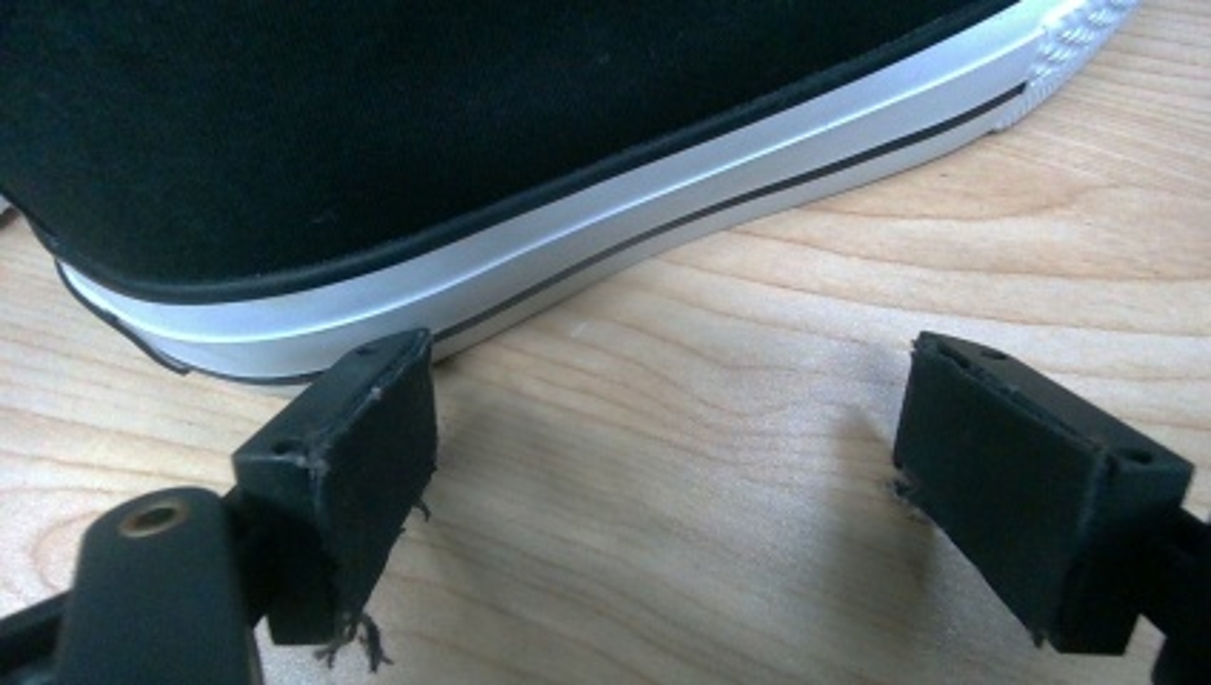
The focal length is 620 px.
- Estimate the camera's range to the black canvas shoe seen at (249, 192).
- 7.4 cm.
